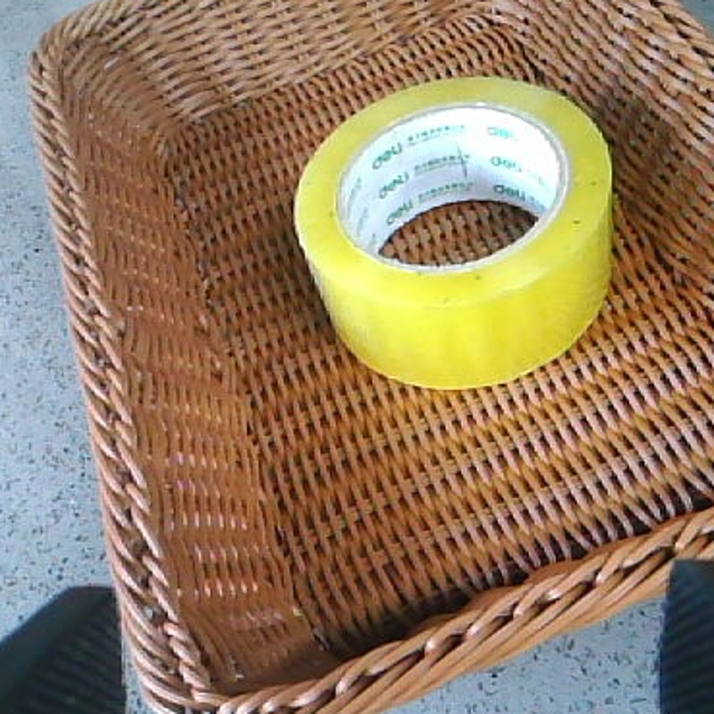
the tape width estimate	10.7 cm.
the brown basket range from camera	31.4 cm.
